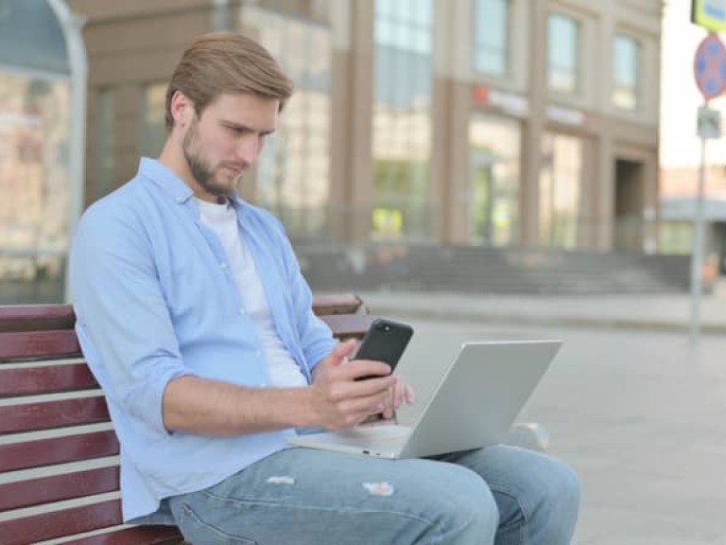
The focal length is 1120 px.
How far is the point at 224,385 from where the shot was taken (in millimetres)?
2449

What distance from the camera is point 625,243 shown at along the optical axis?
1512 inches

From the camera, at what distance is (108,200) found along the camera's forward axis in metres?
2.66

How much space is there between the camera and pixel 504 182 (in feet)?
135

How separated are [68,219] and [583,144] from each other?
33.2 metres

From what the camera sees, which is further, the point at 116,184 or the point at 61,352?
the point at 116,184

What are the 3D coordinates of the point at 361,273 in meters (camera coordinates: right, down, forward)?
(-0.04, 0.04, 29.28)

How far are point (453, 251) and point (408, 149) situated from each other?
6.31 m

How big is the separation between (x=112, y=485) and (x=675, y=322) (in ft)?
51.9

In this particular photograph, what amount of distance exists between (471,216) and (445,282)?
402 inches

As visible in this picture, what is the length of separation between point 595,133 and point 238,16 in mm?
19908

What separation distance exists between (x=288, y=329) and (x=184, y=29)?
31.0 meters

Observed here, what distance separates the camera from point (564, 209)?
148 feet

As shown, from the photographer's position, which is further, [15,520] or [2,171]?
[2,171]

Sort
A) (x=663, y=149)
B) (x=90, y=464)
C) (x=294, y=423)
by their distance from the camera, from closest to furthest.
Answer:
(x=294, y=423)
(x=90, y=464)
(x=663, y=149)

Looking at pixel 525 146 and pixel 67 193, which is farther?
pixel 525 146

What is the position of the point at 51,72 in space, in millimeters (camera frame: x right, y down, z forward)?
(-4378, -2810, 15781)

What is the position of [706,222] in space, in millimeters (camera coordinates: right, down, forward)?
(20658, -2984, 67500)

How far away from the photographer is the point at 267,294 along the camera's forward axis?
2.86m

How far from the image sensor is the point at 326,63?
33562mm

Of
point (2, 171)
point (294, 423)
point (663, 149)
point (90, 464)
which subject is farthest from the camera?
point (663, 149)

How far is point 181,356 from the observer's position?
260 cm

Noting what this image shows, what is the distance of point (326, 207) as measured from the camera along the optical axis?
30.8 meters
